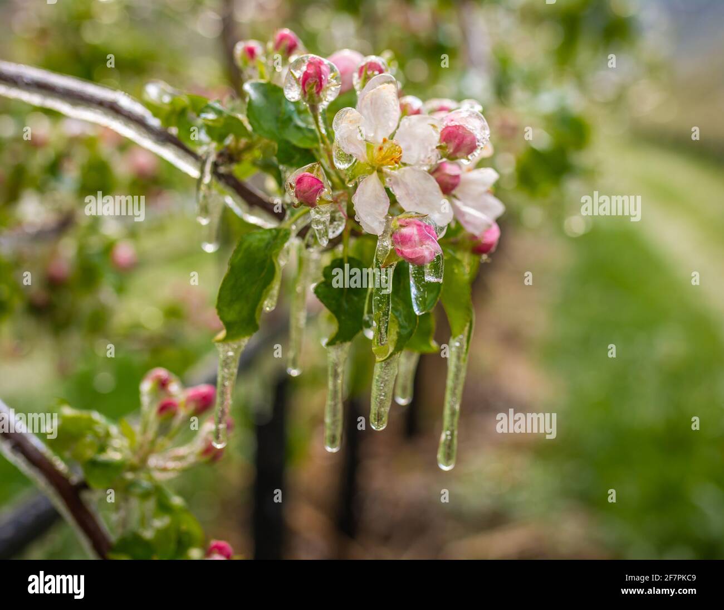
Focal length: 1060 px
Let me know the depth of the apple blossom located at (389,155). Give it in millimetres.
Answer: 267 millimetres.
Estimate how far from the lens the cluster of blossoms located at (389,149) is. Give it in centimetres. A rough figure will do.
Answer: 27 centimetres.
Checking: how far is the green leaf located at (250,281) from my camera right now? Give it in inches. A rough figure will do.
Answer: 11 inches.
